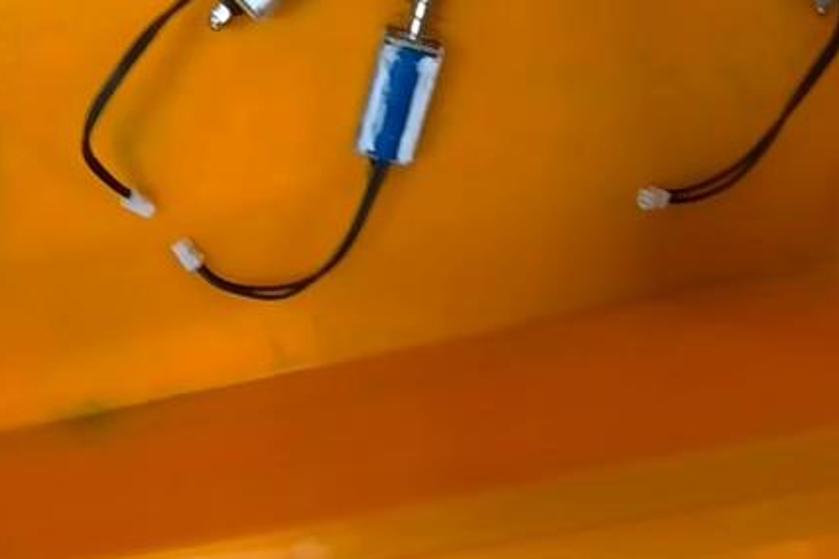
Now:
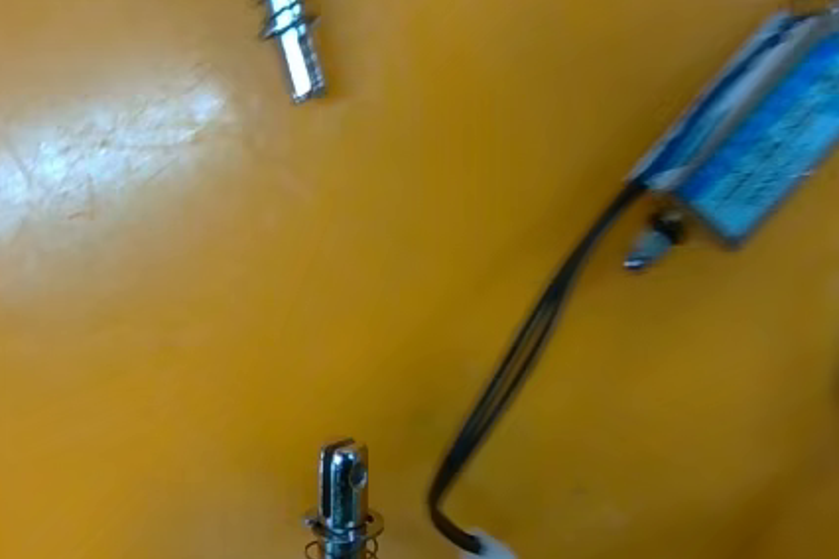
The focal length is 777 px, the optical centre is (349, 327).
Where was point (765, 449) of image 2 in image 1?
[309, 161]
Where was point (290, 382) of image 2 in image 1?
[17, 72]
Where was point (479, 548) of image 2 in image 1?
[129, 195]
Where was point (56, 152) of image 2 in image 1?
out of view
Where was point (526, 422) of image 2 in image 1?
[164, 121]
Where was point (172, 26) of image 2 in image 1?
out of view
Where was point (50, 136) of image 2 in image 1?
out of view
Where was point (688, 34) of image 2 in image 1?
out of view
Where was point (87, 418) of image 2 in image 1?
out of view
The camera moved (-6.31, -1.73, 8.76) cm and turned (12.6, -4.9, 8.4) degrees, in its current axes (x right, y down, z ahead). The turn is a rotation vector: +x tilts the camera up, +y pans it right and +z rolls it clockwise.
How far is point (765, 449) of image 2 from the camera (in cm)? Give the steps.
In image 1: (309, 161)
Lens distortion: small
Without the rotation = (309, 161) rotated by (-12.6, 4.9, -8.4) degrees = (365, 337)
Disparity in x = 365 - 765 = -400 px
Pixels from centre = 365 - 349 = 16 px
Depth = (focal length * move right - pixels from centre * move ahead) / disparity = (777 * (-6.31) - 16 * 8.76) / (-400) = (-4902.87 - 140.16) / (-400) = -5043.03 / (-400) = 12.6 cm
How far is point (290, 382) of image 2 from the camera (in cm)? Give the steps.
In image 1: (17, 72)
Lens distortion: small
Without the rotation = (17, 72) rotated by (-12.6, 4.9, -8.4) degrees = (85, 298)
Disparity in x = 85 - 290 = -205 px
Pixels from centre = 85 - 349 = -264 px
Depth = (focal length * move right - pixels from centre * move ahead) / disparity = (777 * (-6.31) - (-264) * 8.76) / (-205) = (-4902.87 - (-2312.64)) / (-205) = -2590.23 / (-205) = 12.6 cm
